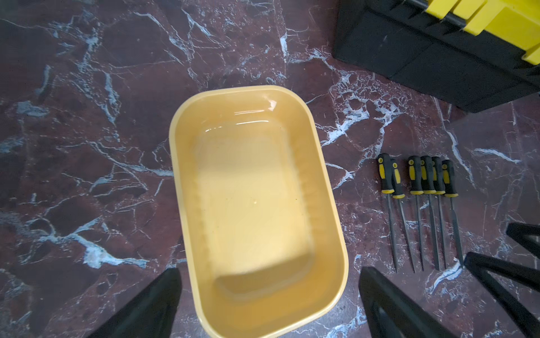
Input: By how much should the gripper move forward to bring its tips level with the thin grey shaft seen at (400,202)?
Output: 19.6 cm more.
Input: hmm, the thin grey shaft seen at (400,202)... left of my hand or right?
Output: The answer is right.
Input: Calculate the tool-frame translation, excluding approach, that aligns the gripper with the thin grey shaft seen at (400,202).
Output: It's 21.9 cm to the right and 10.3 cm down.
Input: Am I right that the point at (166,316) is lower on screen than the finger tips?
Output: Yes.
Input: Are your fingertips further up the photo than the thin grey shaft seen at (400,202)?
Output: No.
